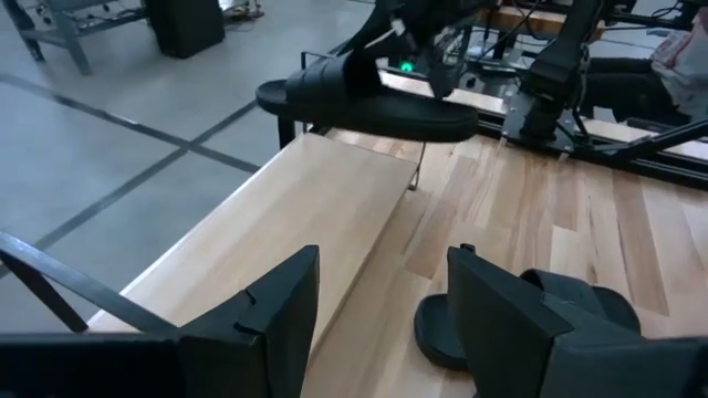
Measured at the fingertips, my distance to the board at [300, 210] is 369 millimetres.
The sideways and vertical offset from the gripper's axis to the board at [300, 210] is 85 millimetres to the left and 115 millimetres down.
